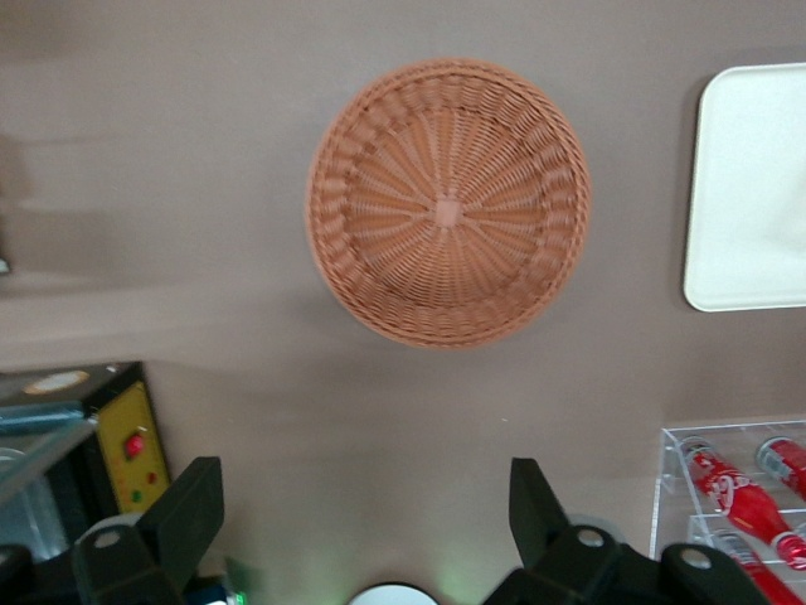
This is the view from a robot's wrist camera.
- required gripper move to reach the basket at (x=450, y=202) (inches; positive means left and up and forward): -2, 4, 16
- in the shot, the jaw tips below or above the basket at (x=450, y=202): below
